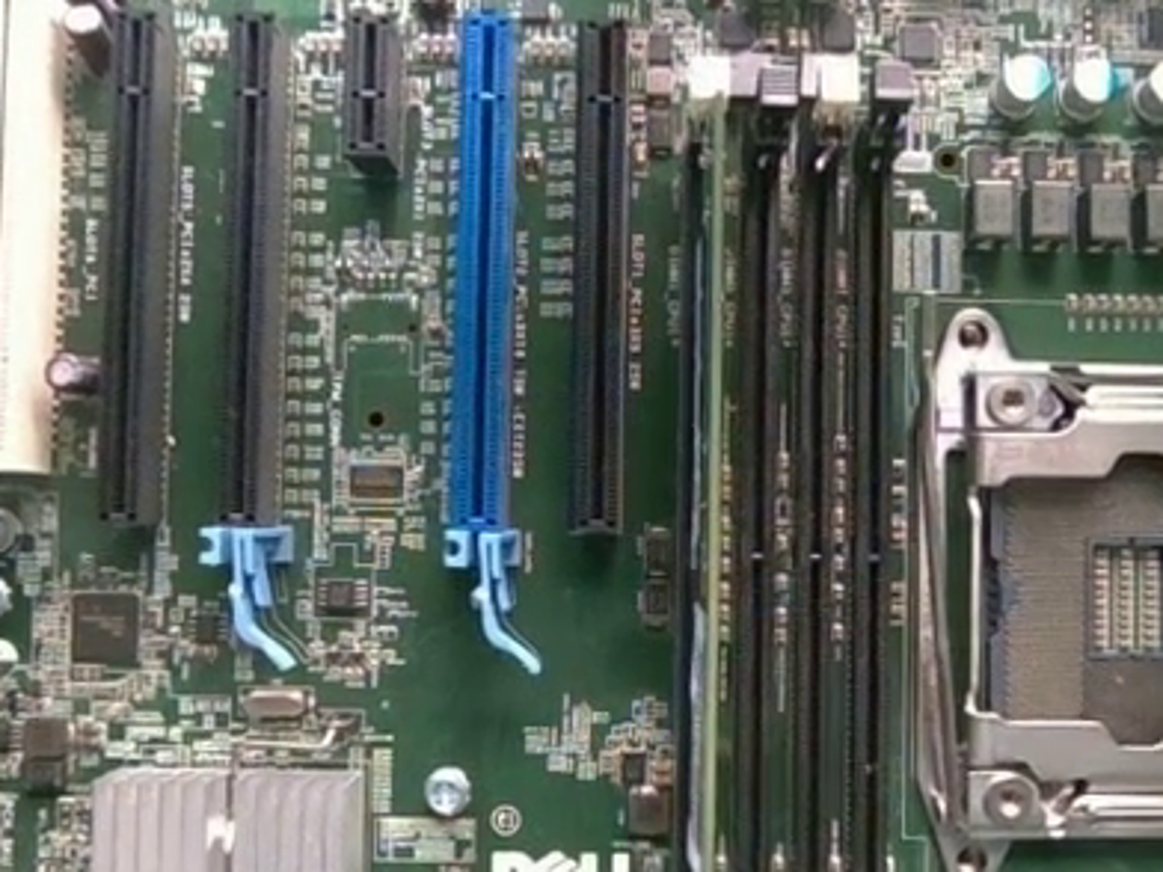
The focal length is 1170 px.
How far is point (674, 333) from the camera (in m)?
0.212
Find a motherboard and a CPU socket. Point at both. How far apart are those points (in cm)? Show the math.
Motherboard: at (574, 369), depth ≈ 20.8 cm
CPU socket: at (1125, 550), depth ≈ 20.9 cm
Gap across the image ≈ 10.4 cm
Depth gap = 20.9 - 20.8 = 0.1 cm
Distance = √(gap across the image² + depth gap²) = √(10.4² + 0.1²) = 10.4 cm
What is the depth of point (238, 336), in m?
0.202
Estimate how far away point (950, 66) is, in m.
0.215
